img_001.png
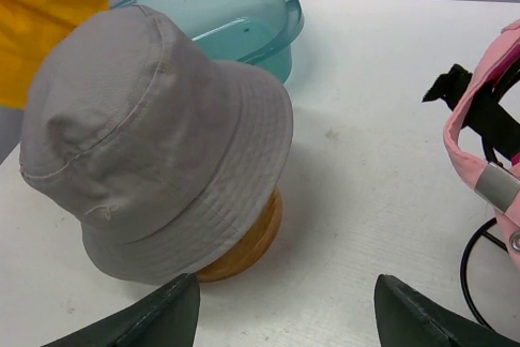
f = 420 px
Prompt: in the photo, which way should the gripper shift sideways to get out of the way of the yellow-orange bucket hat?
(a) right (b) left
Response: a

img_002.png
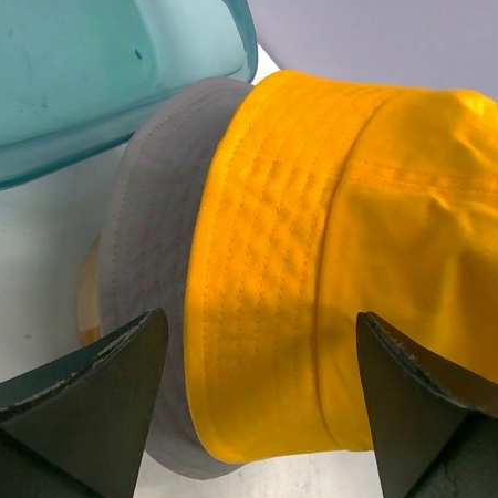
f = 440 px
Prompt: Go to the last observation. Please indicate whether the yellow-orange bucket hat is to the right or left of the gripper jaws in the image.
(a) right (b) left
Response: a

